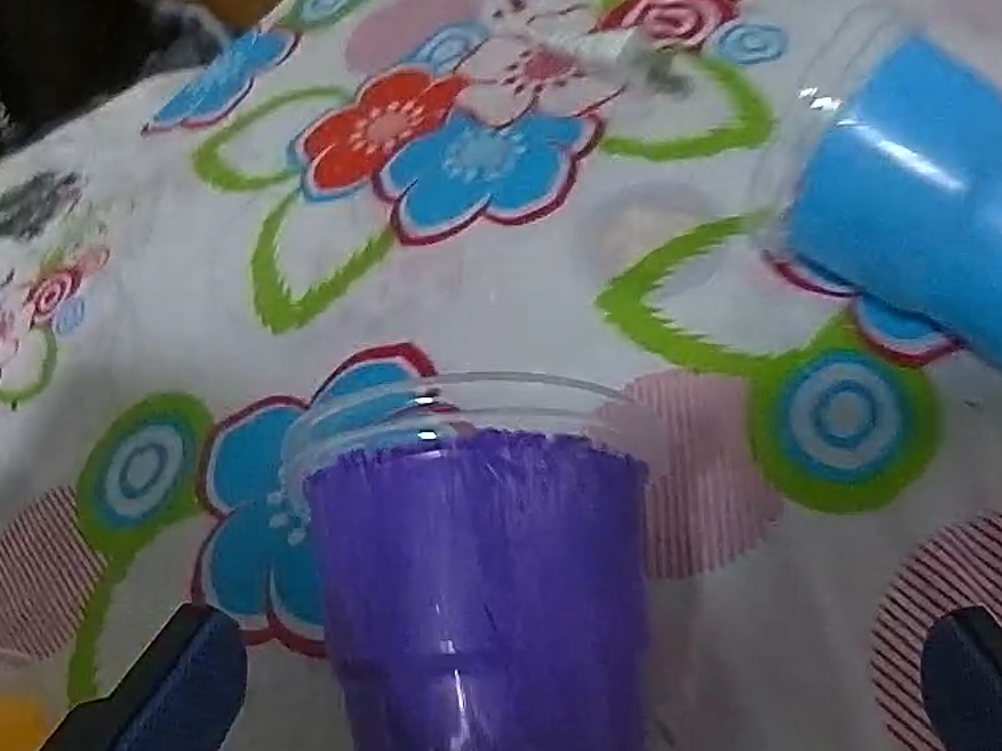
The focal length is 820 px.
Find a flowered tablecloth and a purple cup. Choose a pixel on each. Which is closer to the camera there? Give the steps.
Flowered tablecloth: pixel (857, 603), depth: about 17.1 cm
Purple cup: pixel (483, 643), depth: about 12.2 cm
Compare the depths: 12.2 < 17.1
Answer: purple cup
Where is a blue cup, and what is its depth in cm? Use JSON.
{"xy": [943, 216], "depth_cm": 16.4}
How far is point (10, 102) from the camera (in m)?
0.668
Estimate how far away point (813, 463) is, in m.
0.191
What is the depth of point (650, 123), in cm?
26.6
